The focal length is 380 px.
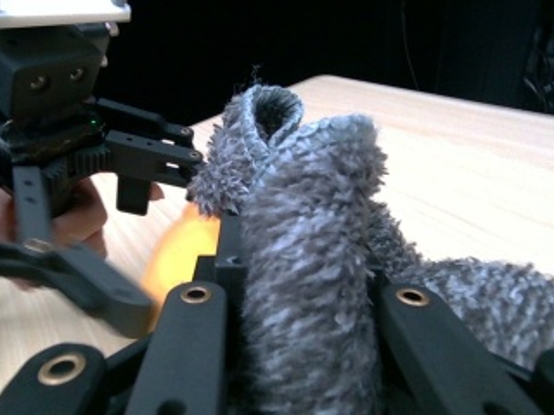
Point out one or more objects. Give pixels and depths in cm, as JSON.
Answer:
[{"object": "cloth", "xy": [310, 260], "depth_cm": 6.8}]

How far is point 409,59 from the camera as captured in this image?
1477mm

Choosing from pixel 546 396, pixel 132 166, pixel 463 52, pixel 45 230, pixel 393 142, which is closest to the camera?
pixel 546 396

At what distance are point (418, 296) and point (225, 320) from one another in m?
0.037

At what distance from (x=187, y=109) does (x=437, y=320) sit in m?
0.966

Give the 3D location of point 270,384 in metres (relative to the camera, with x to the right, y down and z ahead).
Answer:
(-0.001, 0.030, 0.064)

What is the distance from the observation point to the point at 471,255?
0.951 ft

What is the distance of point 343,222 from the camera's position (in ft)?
0.238

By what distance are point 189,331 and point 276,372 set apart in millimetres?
17

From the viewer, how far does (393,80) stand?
5.068 ft

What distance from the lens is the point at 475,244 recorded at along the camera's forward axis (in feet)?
0.980

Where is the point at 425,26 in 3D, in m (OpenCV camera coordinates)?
(0.529, -0.652, 1.400)

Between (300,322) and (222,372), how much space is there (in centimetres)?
1.8

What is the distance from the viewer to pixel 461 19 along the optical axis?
136.3cm

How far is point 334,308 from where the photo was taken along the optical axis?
0.214 feet

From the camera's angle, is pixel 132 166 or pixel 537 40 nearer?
pixel 132 166

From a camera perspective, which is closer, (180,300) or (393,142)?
(180,300)

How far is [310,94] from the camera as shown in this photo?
2.075ft
